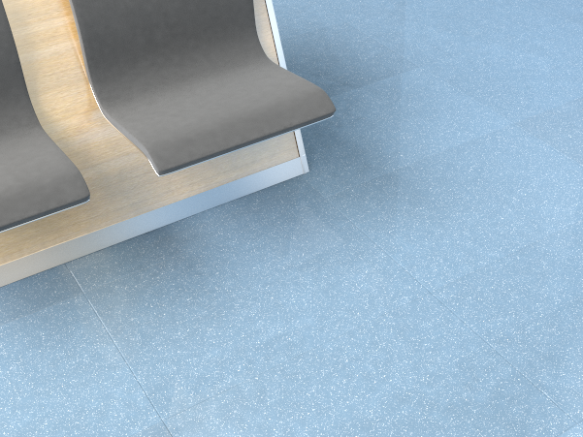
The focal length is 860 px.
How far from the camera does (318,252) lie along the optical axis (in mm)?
2315

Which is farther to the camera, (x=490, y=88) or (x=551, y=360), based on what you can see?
(x=490, y=88)

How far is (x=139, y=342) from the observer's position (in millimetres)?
2073

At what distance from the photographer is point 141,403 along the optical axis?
192 centimetres

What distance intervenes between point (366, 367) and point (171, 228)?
0.74 meters

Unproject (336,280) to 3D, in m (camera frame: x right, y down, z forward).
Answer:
(0.12, 0.16, 2.22)

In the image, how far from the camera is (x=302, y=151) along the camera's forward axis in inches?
102

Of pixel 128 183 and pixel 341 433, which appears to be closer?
pixel 341 433

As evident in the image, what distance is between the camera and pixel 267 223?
2427 millimetres

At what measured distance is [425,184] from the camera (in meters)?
2.55

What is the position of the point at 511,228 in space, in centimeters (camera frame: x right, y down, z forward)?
(61, 3, 237)

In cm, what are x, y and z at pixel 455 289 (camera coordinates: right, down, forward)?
(42, 18, 218)

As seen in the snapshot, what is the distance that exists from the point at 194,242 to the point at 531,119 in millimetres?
1216

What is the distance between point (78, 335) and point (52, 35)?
2.49 feet

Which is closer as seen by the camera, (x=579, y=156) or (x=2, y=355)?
(x=2, y=355)

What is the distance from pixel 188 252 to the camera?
2337mm

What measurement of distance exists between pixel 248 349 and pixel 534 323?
688 millimetres

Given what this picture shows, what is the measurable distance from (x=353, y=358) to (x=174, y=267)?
0.57 metres

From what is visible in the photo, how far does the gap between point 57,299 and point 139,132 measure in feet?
1.62

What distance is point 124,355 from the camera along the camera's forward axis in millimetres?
2042

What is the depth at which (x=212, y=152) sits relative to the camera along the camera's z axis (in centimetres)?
203

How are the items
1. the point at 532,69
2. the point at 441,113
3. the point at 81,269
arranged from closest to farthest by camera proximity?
1. the point at 81,269
2. the point at 441,113
3. the point at 532,69

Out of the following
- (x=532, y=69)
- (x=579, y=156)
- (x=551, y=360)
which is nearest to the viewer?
(x=551, y=360)
